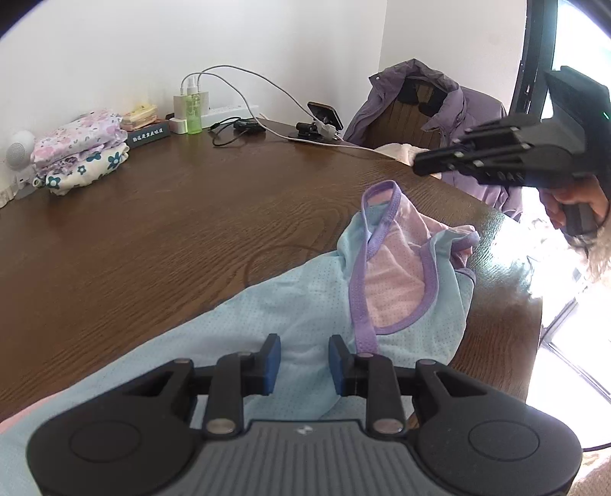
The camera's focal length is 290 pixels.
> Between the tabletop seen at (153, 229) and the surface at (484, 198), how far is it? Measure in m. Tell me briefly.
roughly 0.797 m
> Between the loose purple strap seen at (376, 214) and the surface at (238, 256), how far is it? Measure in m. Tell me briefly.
roughly 0.132 m
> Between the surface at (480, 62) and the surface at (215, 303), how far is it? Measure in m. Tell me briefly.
roughly 1.254 m
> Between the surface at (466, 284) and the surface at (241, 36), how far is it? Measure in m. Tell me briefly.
roughly 0.795 m
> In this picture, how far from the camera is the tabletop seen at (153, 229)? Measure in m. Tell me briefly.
Looks like 0.254 m.
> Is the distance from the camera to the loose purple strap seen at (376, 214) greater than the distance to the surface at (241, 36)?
No.
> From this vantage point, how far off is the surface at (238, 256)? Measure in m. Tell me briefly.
I'd say 0.232 m.
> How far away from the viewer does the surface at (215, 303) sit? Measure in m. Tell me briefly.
The camera is 0.194 m from the surface at (215, 303).
